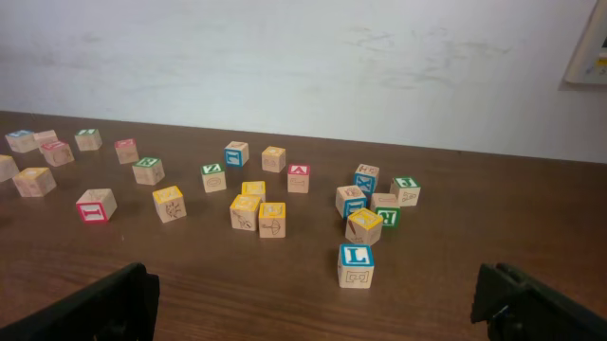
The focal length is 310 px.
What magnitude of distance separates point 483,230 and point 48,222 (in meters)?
0.55

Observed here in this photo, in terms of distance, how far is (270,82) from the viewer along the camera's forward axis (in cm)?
59.7

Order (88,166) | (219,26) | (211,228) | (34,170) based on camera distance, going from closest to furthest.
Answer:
(211,228)
(34,170)
(88,166)
(219,26)

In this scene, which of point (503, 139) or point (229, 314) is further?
point (503, 139)

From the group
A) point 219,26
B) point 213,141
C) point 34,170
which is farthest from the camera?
point 213,141

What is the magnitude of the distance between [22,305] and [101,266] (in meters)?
0.07

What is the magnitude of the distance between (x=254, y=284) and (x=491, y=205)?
1.157 feet

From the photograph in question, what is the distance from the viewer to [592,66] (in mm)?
476

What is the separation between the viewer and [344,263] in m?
0.29

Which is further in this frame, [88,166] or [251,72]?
[251,72]

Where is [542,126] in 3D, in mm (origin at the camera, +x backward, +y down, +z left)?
(-550, -78, -435)

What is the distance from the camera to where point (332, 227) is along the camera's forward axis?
387mm

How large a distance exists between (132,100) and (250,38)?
0.31m

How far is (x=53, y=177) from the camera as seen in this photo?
475 mm

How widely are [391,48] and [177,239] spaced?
45.0cm

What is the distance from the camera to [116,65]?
2.074 feet

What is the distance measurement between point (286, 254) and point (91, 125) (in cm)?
58.4

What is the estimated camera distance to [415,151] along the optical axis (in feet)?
1.94

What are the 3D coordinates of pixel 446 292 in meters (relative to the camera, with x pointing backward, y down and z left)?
(-0.303, 0.122, -0.144)

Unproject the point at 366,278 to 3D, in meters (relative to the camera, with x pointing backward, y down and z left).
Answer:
(-0.298, 0.106, -0.064)

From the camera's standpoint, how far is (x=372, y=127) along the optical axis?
0.61m

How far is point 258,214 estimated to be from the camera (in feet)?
1.24
